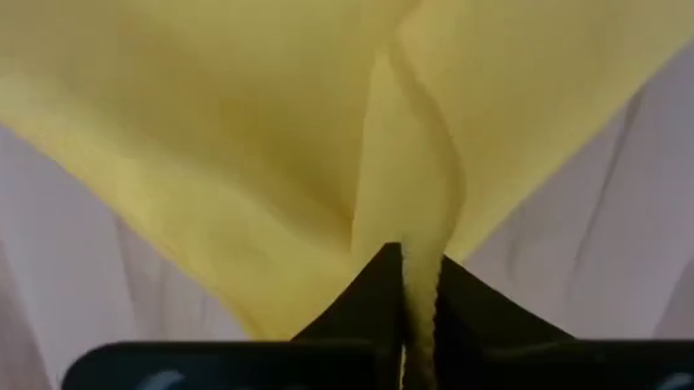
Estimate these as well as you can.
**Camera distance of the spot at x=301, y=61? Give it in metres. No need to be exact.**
I'd say 0.12 m.

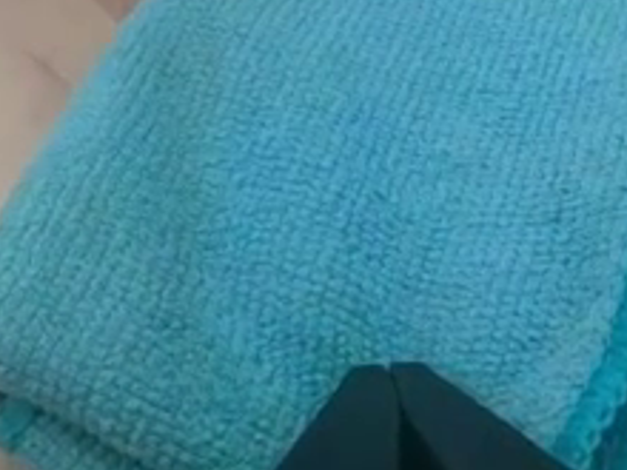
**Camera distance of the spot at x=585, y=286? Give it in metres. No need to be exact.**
I'd say 0.11 m.

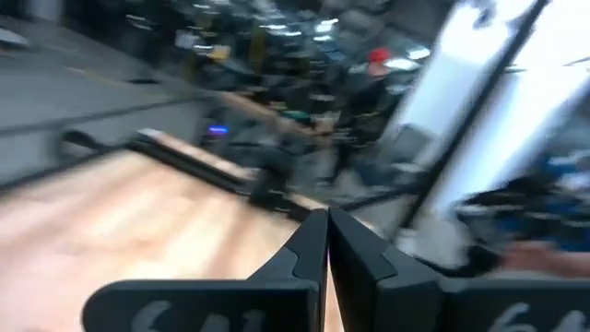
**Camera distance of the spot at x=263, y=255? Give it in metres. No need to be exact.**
I'd say 0.60 m.

